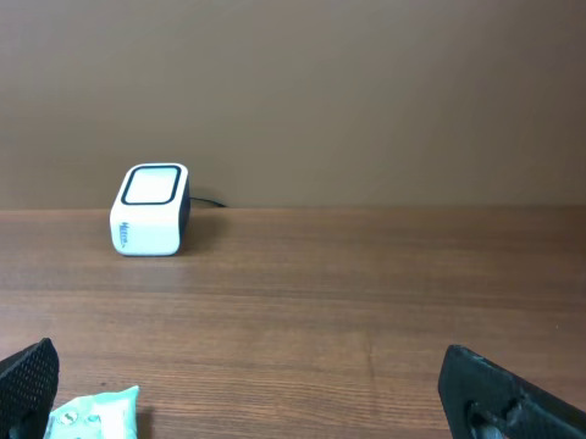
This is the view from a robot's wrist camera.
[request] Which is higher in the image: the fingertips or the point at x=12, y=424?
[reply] The fingertips
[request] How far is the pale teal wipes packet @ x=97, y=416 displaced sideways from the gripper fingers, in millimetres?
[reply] Left 105 millimetres
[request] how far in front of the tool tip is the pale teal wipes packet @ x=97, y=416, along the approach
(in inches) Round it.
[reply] 5 inches
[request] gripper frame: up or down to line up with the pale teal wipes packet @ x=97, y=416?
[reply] Down
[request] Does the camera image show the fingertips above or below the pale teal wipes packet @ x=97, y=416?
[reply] Above
